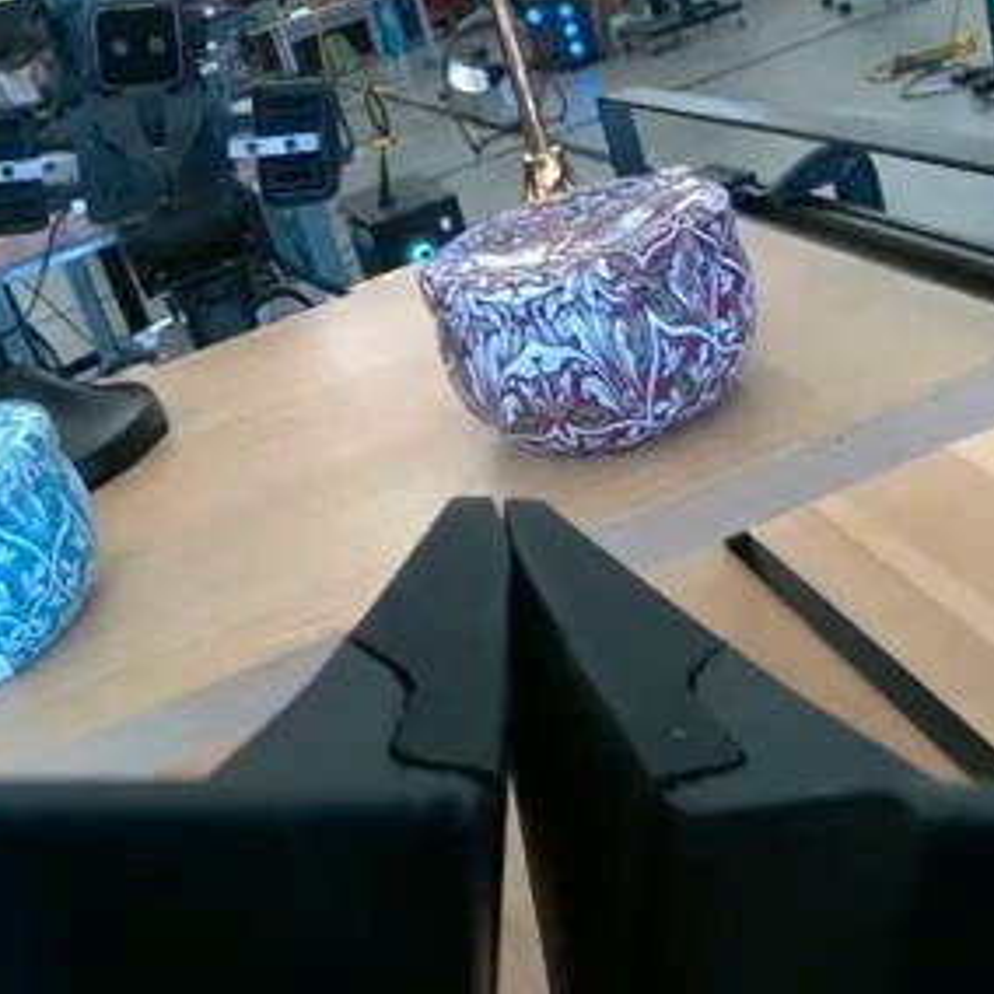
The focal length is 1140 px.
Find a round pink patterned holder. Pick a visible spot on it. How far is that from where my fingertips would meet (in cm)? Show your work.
Where the fingertips would meet: pixel (512, 551), depth ≈ 10.9 cm
Round pink patterned holder: pixel (589, 295), depth ≈ 19.4 cm
Forward = object depth - fingertip depth = 19.4 - 10.9 = 8.5 cm
Right of the fingertips ≈ 2.1 cm
Down from the fingertips ≈ -2.9 cm
Distance = √(forward² + right² + down²) = √(8.5² + 2.1² + (-2.9)²) = 9.2 cm
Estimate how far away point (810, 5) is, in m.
4.988
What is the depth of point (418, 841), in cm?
3.4
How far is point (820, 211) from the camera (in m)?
0.697
